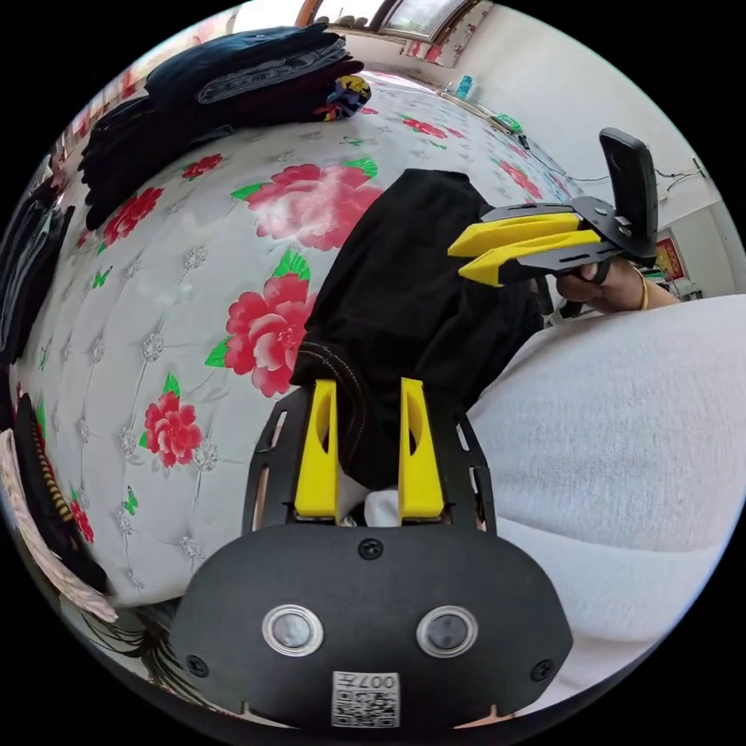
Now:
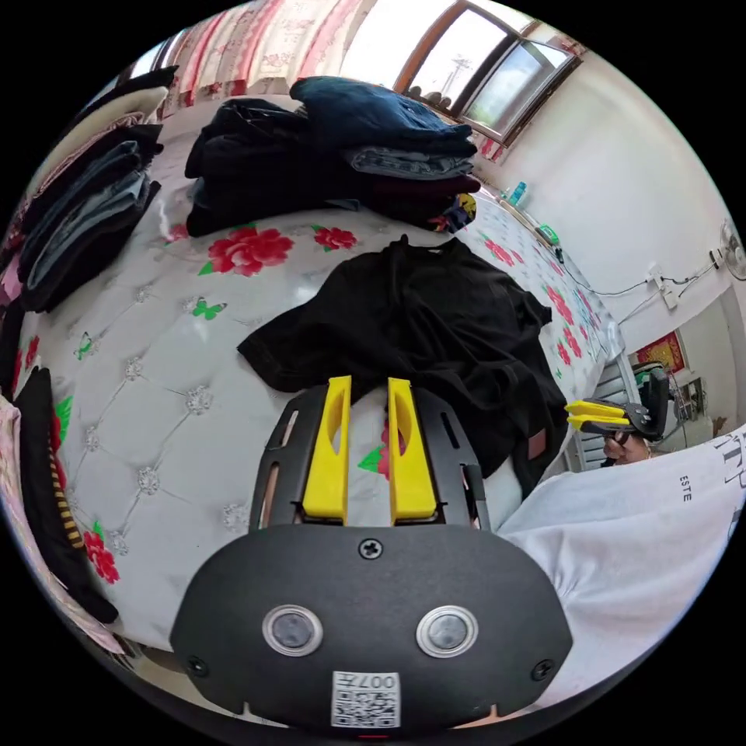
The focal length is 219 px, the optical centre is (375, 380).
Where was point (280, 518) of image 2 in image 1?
on the gripper
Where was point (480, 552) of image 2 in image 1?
on the gripper
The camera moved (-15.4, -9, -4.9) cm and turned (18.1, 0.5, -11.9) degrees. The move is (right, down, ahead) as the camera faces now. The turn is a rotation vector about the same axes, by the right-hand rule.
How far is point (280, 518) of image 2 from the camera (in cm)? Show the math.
Match in image 1: it moves with the camera, so can't triangulate
Estimated depth ≈ 5.6 cm
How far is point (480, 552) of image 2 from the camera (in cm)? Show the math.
Match in image 1: it moves with the camera, so can't triangulate
Estimated depth ≈ 4.4 cm
